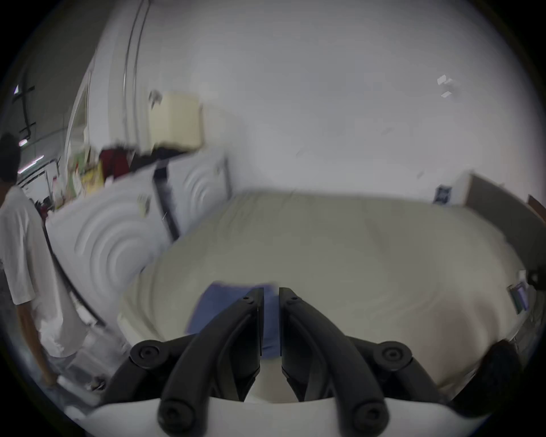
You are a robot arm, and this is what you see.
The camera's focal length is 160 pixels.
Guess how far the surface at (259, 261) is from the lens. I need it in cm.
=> 58.3
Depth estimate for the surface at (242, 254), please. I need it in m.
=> 0.623
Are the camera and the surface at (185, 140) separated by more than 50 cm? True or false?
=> True
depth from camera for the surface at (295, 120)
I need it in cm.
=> 103.3
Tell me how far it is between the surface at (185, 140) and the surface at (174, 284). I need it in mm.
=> 1088
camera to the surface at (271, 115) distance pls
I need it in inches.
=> 41.9
